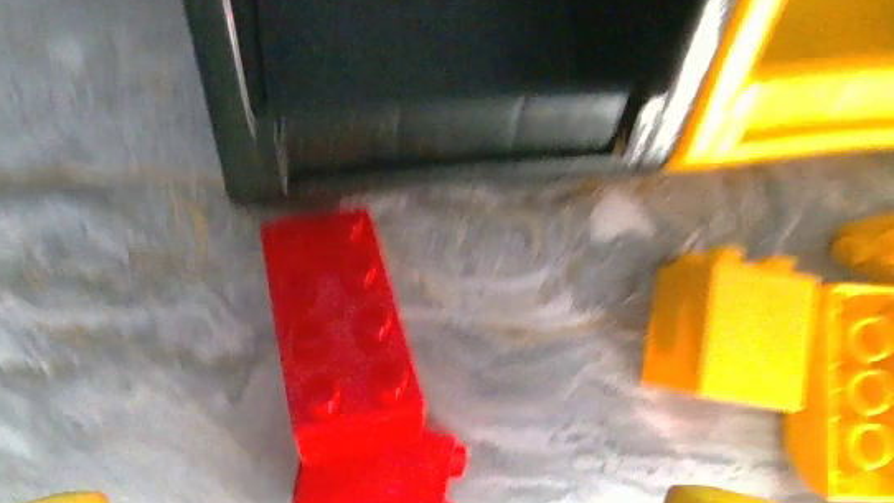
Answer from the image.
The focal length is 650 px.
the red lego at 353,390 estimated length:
65 millimetres
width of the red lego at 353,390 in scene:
30 millimetres
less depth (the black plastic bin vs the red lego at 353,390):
the red lego
